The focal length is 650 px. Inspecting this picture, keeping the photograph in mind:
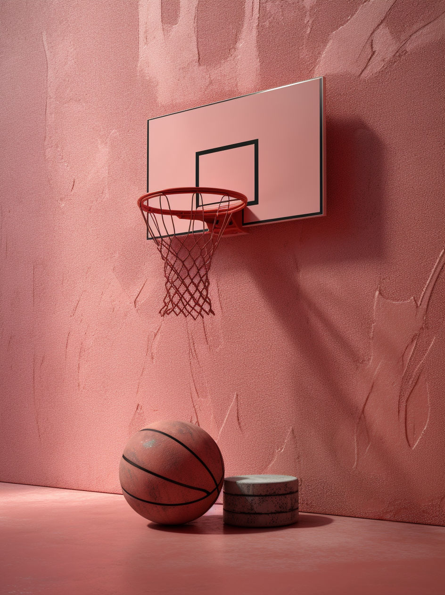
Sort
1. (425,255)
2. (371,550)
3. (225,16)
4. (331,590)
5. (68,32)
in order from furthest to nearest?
(68,32), (225,16), (425,255), (371,550), (331,590)

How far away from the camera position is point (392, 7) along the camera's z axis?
3.05m

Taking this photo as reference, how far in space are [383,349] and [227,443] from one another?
3.12ft

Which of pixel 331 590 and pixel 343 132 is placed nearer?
pixel 331 590

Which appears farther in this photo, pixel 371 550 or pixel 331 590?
pixel 371 550

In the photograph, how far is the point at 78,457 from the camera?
3.85 metres

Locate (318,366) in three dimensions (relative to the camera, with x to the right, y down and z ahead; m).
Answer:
(0.46, 0.33, 3.10)

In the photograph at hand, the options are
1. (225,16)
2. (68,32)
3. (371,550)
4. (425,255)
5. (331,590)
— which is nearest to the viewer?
(331,590)

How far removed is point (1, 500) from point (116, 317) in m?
1.17

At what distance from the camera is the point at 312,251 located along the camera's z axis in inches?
125

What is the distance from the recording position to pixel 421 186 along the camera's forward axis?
292 cm

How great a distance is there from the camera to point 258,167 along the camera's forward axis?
324 cm

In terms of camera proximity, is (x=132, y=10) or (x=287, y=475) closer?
(x=287, y=475)

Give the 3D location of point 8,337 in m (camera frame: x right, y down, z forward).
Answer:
(-1.42, 0.27, 4.27)

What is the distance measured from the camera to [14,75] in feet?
14.6

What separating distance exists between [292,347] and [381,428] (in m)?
0.58

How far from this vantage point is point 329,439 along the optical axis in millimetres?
3037

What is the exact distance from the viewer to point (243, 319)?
334cm

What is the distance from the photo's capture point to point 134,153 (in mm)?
3824

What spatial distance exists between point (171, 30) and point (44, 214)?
1.40 metres

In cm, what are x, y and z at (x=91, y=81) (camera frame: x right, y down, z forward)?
(-82, -136, 406)

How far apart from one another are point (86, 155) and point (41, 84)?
704mm

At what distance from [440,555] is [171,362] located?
1.76 m
